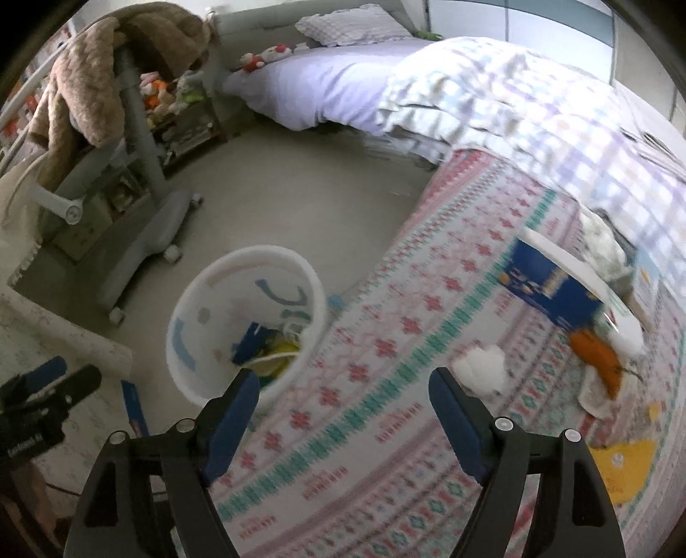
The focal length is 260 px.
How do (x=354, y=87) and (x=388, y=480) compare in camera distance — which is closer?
(x=388, y=480)

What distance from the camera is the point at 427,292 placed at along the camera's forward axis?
0.718ft

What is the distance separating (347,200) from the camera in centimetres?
75.9

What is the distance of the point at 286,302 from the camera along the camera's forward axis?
1.194 ft

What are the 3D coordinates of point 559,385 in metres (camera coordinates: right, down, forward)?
(0.178, 0.069, 0.158)

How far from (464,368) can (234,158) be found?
1327mm

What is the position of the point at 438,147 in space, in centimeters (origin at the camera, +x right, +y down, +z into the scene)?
(17.3, -28.6, 40.7)

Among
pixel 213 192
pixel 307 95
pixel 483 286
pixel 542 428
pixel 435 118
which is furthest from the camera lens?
pixel 213 192

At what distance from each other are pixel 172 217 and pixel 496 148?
94.5 centimetres

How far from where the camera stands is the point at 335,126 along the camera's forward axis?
0.96 metres

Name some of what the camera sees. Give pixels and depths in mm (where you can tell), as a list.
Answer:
- checked quilt [536, 116]: 219 mm
- crumpled white tissue [482, 369]: 163 mm
- blue box [549, 288]: 167 mm
- orange wrapper [598, 356]
- yellow wrapper [622, 464]

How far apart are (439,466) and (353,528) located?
0.07 metres

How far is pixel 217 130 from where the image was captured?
1.16 metres

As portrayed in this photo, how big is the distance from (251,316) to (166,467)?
1.077 ft

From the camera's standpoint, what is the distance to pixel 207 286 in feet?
0.95

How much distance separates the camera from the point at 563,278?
0.15m

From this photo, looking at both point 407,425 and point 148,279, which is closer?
point 407,425

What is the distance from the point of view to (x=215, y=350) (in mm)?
320
